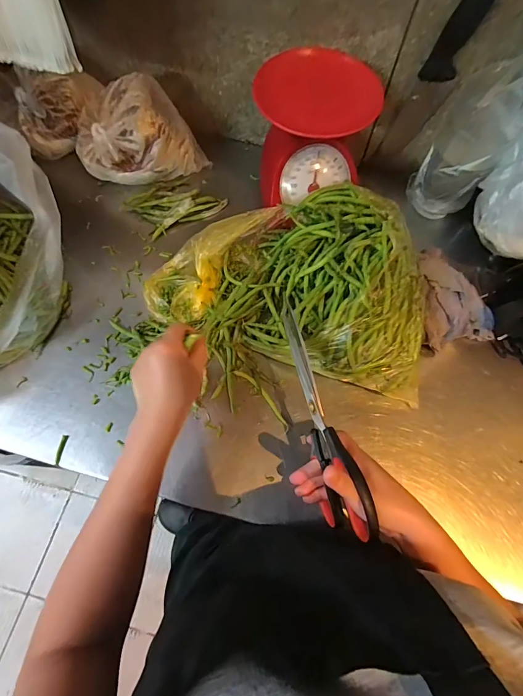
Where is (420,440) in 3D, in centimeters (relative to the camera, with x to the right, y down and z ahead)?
(20.7, 12.0, 45.7)

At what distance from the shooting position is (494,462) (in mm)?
437

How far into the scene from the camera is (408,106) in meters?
0.517

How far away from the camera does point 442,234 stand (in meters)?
0.621

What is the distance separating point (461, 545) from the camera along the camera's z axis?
435mm

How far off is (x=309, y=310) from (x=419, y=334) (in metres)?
0.134

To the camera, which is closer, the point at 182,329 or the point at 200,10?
the point at 182,329

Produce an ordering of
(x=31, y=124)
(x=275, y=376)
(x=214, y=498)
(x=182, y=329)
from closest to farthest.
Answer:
(x=182, y=329) → (x=214, y=498) → (x=275, y=376) → (x=31, y=124)

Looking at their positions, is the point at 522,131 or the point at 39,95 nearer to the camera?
the point at 522,131

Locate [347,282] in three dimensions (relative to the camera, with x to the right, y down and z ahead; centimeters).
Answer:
(10.0, -7.6, 40.7)

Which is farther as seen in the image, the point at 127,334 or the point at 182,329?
the point at 127,334

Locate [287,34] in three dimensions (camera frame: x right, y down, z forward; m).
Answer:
(0.036, -0.426, 0.475)

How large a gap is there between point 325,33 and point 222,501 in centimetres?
61.7

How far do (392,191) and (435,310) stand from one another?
27.1 centimetres

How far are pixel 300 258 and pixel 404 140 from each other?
0.293 metres

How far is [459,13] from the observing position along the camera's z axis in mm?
398

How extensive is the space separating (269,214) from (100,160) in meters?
0.273

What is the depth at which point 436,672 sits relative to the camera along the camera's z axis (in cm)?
17.4

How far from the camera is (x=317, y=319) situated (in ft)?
1.393

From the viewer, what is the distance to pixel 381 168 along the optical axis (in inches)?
23.83

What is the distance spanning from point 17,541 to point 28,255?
117.7 cm

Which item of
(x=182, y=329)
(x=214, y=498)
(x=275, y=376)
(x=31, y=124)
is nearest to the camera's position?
(x=182, y=329)

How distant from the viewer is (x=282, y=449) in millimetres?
437
